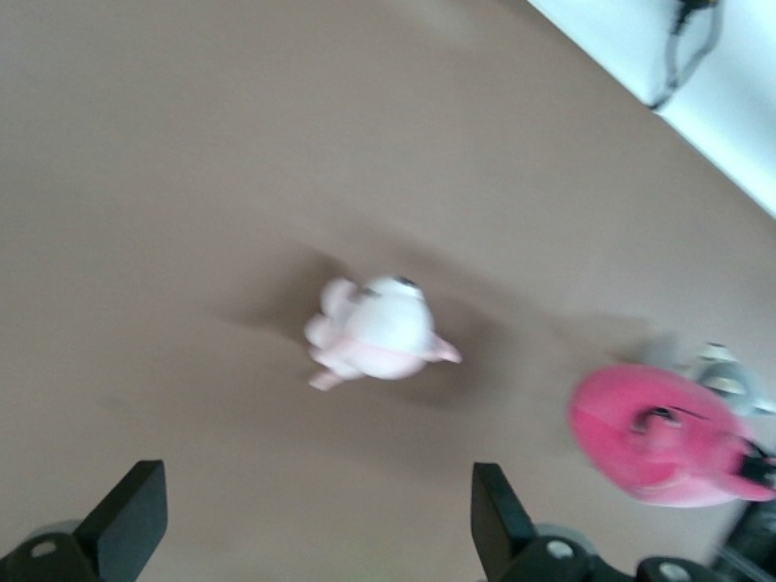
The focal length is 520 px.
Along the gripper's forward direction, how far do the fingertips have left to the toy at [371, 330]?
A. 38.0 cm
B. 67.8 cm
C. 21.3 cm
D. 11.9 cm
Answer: A
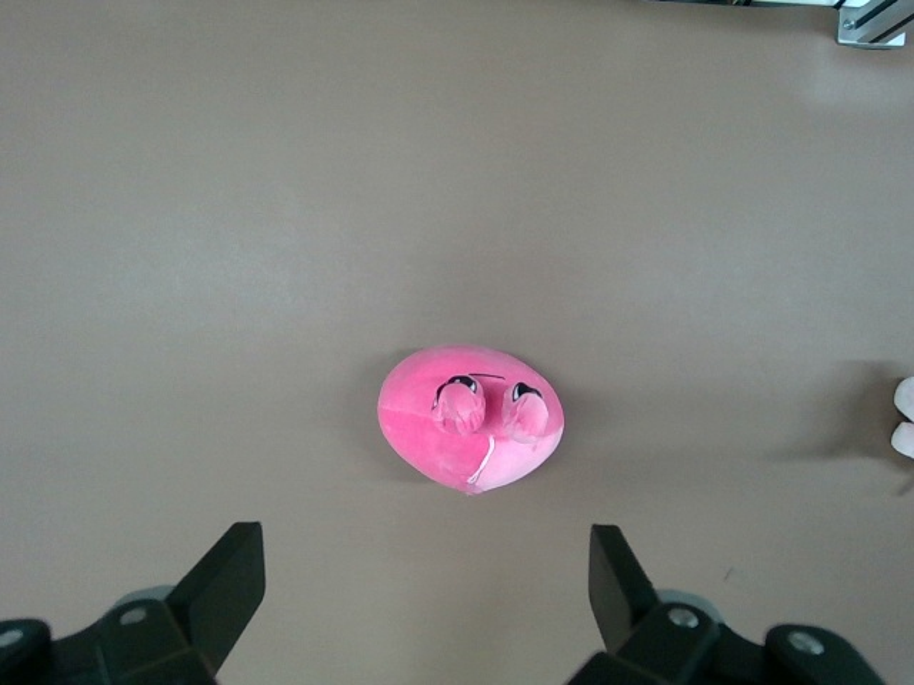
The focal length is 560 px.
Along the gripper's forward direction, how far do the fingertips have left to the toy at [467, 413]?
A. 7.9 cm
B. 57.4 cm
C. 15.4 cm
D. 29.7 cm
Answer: D
